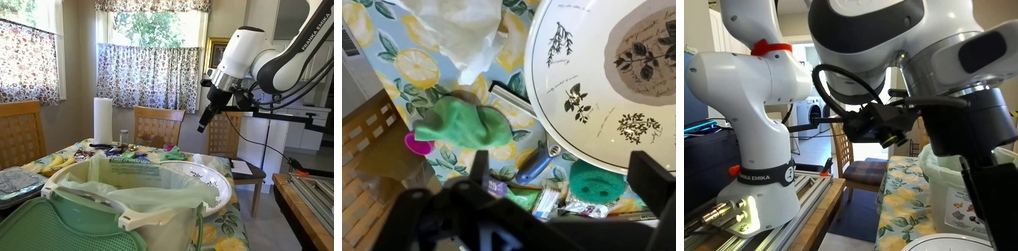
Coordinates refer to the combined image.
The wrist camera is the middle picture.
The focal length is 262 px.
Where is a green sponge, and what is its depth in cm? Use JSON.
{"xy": [595, 180], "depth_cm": 46.8}
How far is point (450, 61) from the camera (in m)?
0.425
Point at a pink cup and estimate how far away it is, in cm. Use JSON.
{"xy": [419, 144], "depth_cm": 54.3}
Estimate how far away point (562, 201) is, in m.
0.578
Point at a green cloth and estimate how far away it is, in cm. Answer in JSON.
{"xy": [466, 123], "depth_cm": 46.7}
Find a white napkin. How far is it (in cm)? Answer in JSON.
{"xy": [457, 28], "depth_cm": 32.8}
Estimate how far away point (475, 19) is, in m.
0.326
